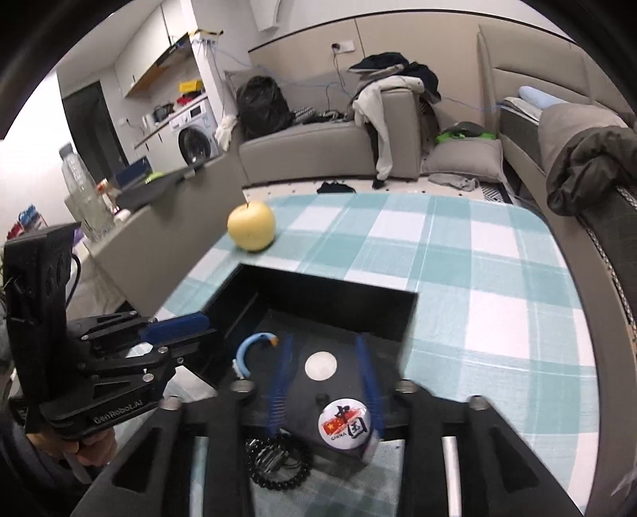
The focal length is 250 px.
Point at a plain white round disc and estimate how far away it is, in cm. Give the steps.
Location: (320, 366)
Edges: (304, 366), (337, 366)
Apparent size = 337 − 304 = 33 px
True size ≈ 3.0 cm
Distance = focal length × true size / apparent size = 250 × 3.0 / 33 = 22.7 cm
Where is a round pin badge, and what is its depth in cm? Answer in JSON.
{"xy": [345, 424], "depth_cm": 16.4}
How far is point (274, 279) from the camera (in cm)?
22.9
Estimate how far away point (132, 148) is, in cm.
214.0
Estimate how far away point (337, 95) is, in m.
1.39
